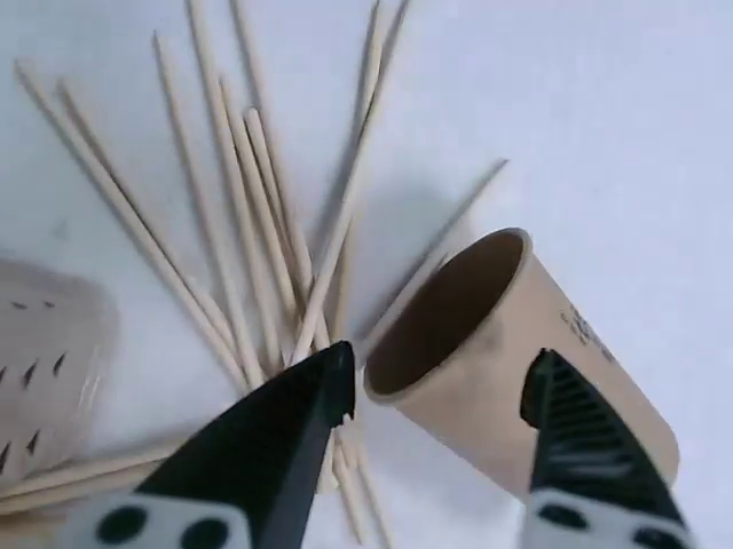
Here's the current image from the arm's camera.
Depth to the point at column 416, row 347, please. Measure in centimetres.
20.3 cm
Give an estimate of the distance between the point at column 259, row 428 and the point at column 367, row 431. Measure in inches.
4.9 in
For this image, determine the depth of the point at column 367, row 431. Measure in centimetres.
21.6 cm
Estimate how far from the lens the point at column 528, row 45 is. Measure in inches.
8.7 in
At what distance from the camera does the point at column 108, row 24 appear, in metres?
0.213 m
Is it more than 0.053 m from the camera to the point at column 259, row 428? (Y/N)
Y
